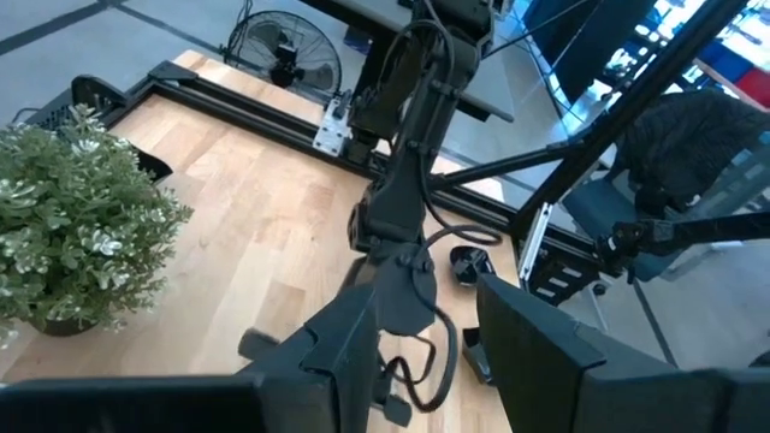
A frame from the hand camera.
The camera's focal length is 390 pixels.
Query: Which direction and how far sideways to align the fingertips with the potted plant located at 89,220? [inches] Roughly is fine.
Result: 9 left
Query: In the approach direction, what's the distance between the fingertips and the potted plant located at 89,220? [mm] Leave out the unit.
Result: 170
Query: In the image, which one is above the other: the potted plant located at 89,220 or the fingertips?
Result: the potted plant located at 89,220
